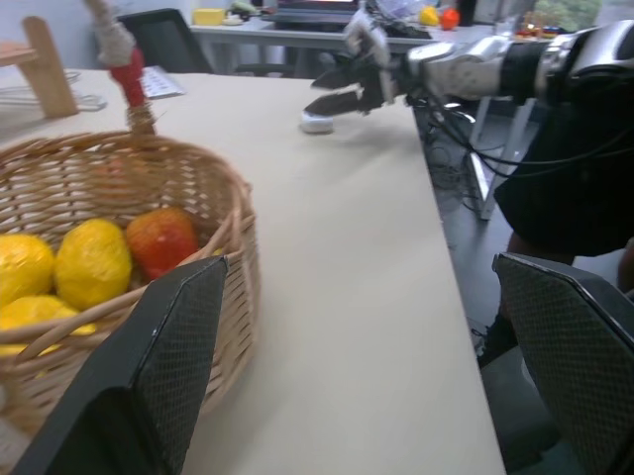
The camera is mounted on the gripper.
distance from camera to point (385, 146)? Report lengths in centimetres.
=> 51.3 centimetres
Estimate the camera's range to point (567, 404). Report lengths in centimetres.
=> 7.3 centimetres
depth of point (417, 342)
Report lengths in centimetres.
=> 26.6 centimetres
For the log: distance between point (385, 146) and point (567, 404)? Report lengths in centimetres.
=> 46.8 centimetres
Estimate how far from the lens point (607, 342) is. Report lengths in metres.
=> 0.063 metres
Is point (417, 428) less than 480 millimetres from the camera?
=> yep
